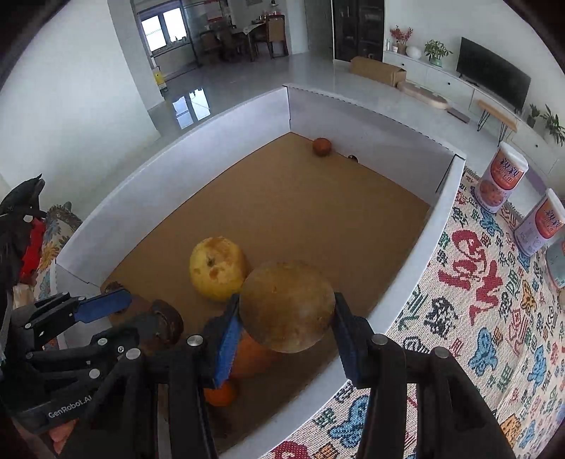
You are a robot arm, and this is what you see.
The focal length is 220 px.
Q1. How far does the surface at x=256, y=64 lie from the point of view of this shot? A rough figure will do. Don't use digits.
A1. Two hundred sixty-four centimetres

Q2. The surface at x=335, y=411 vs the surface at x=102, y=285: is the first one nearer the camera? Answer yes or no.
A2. Yes

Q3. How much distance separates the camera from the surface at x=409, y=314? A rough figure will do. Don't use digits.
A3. Twenty centimetres

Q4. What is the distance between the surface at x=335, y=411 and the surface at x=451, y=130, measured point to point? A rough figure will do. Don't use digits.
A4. Two hundred fourteen centimetres

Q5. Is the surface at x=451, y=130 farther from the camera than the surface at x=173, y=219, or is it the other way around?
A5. The surface at x=451, y=130

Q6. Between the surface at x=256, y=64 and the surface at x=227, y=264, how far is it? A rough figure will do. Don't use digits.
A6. Three hundred eighty-five centimetres

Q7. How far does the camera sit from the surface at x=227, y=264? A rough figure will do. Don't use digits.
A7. Twenty centimetres

